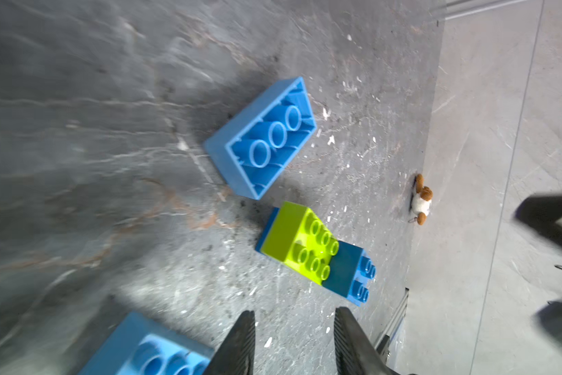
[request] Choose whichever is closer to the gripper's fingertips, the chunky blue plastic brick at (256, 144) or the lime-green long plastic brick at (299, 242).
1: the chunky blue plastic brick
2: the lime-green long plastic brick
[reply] 2
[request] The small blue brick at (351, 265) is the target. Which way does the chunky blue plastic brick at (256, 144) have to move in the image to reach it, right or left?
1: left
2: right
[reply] 2
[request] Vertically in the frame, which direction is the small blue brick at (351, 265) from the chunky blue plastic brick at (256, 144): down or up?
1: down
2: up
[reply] 1
